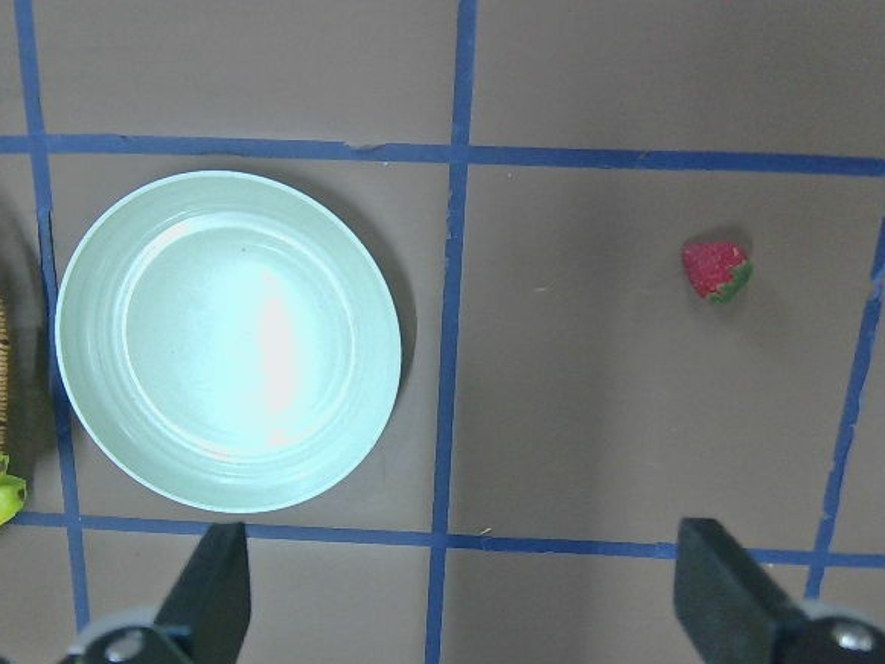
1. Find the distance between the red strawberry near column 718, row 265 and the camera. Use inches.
14.7 in.
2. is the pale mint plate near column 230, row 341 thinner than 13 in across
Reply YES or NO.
YES.
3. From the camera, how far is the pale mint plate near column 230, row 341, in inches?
16.4 in.
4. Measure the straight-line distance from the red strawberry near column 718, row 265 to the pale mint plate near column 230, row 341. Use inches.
10.7 in.
